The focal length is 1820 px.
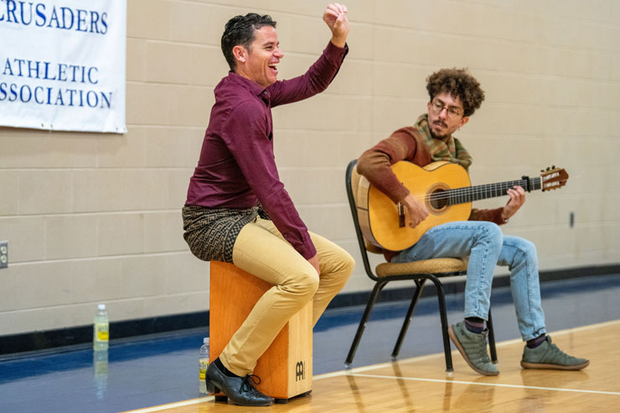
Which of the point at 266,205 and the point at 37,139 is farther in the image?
the point at 37,139

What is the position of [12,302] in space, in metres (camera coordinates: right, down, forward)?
(-1.33, 0.43, 8.16)

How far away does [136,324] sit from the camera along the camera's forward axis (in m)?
9.01

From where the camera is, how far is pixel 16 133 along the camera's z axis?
8.06 m

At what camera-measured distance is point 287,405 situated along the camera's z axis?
6.01 meters

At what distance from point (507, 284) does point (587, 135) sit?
1.76 meters

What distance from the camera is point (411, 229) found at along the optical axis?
7257 millimetres

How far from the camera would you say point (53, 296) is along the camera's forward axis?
27.6ft

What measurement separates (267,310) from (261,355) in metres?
0.33

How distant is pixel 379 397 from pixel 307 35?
173 inches

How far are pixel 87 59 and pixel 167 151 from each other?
908mm

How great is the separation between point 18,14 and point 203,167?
2.20m

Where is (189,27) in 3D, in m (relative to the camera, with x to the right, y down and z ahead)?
(-0.61, -0.91, 9.27)

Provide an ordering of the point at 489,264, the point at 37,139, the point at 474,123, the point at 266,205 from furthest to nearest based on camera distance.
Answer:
the point at 474,123 > the point at 37,139 > the point at 489,264 > the point at 266,205

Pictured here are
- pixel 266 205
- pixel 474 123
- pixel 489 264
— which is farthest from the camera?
pixel 474 123

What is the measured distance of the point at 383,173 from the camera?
6940 millimetres

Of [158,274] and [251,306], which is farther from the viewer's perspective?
[158,274]

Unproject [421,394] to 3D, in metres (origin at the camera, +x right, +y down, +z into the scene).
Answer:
(0.38, 0.65, 6.31)

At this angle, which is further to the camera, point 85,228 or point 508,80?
point 508,80

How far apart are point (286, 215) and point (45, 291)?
280 cm

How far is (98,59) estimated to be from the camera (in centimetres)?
854

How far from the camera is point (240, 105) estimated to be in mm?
5847

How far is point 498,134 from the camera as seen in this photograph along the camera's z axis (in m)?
12.6
